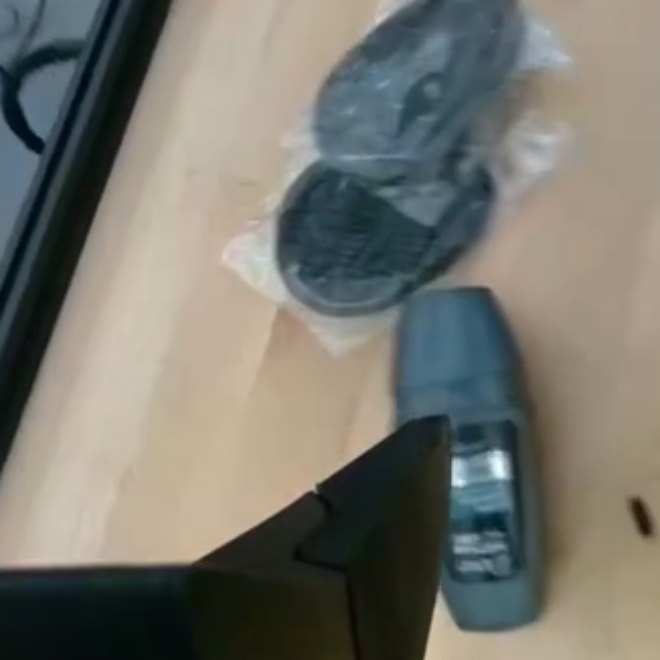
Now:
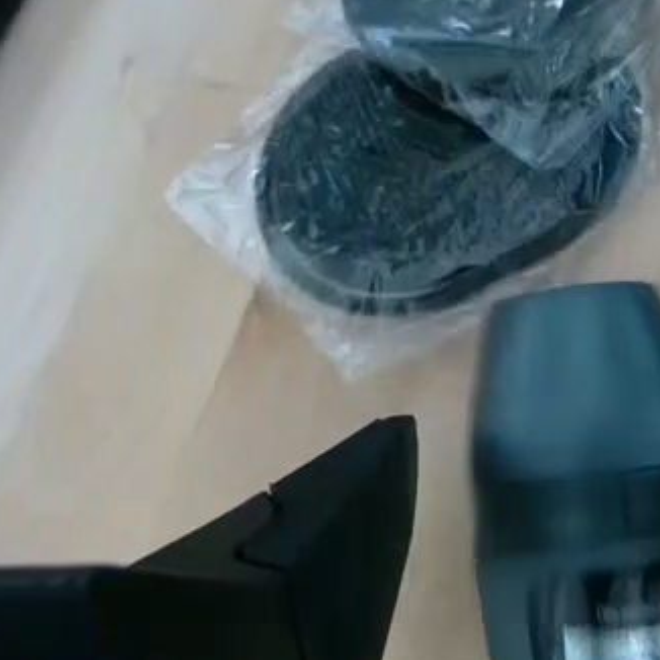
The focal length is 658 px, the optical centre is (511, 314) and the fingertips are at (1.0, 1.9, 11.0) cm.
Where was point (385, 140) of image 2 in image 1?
[344, 212]
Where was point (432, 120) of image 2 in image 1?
[369, 199]
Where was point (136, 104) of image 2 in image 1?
[198, 199]
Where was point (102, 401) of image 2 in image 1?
[196, 387]
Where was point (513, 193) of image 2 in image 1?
[419, 239]
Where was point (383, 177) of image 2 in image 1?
[346, 234]
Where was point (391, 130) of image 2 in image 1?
[347, 206]
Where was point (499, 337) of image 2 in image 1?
[406, 323]
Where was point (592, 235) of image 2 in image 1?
[467, 260]
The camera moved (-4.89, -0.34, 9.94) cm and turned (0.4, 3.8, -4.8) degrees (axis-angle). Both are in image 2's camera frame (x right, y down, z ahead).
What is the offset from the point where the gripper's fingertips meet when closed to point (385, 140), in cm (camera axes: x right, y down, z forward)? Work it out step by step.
Same point in image 1: (344, 212)
Lens distortion: small
Corrected for the turn = (344, 212) rotated by (-0.4, -3.8, 4.8) degrees = (306, 199)
Shift in x = 306 - 385 = -79 px
Pixels from centre = 306 - 511 = -205 px
Depth = (focal length * move right - pixels from centre * move ahead) / shift = (658 * (-4.89) - (-205) * 9.94) / (-79) = (-3217.62 - (-2037.7)) / (-79) = -1179.92 / (-79) = 14.9 cm
Right of the camera = (x - centre x) * depth / focal length = (385 - 511) * 14.9 / 658 = -2.9 cm
Down from the camera = (y - centre y) * depth / focal length = (140 - 314) * 14.9 / 658 = -3.9 cm
From the fingertips = (right, down, depth) - fingertips = (-2.9, -3.9, 14.9) - (1.0, 1.9, 11.0) = (-3.9, -5.8, 3.9) cm
Between the fingers? no
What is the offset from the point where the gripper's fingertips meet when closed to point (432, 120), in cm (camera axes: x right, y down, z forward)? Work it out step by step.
Same point in image 1: (369, 199)
Lens distortion: small
Corrected for the turn = (369, 199) rotated by (-0.4, -3.8, 4.8) degrees = (333, 188)
Shift in x = 333 - 432 = -99 px
Pixels from centre = 333 - 511 = -178 px
Depth = (focal length * move right - pixels from centre * move ahead) / shift = (658 * (-4.89) - (-178) * 9.94) / (-99) = (-3217.62 - (-1769.32)) / (-99) = -1448.3 / (-99) = 14.6 cm
Right of the camera = (x - centre x) * depth / focal length = (432 - 511) * 14.6 / 658 = -1.8 cm
Down from the camera = (y - centre y) * depth / focal length = (120 - 314) * 14.6 / 658 = -4.3 cm
From the fingertips = (right, down, depth) - fingertips = (-1.8, -4.3, 14.6) - (1.0, 1.9, 11.0) = (-2.8, -6.2, 3.6) cm
Between the fingers? no
